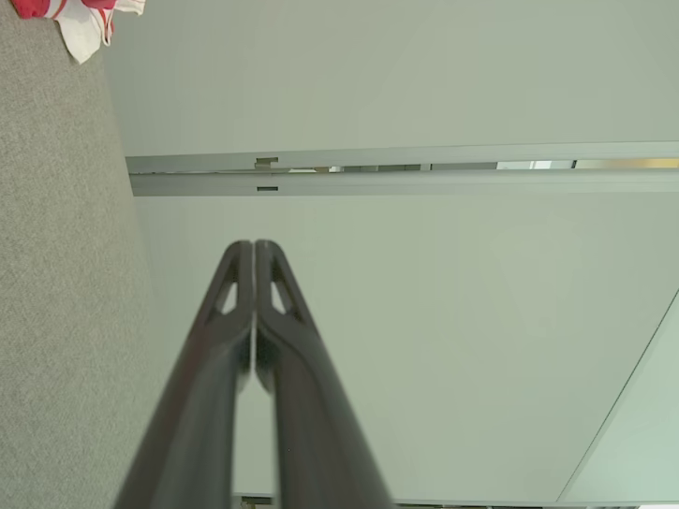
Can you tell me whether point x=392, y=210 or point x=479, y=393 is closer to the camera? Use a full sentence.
Of point x=392, y=210 and point x=479, y=393, the shallower in depth is point x=392, y=210.
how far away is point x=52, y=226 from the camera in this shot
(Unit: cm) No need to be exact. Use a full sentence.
In this image, the depth of point x=52, y=226 is roughly 25 cm.
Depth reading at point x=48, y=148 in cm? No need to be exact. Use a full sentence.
The depth of point x=48, y=148 is 25 cm.
